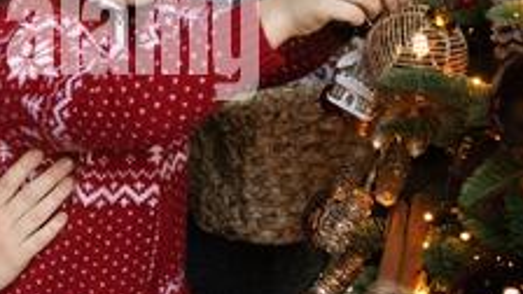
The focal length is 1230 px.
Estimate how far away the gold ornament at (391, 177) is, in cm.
116.8
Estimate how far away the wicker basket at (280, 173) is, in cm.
135.2
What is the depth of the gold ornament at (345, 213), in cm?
121.2
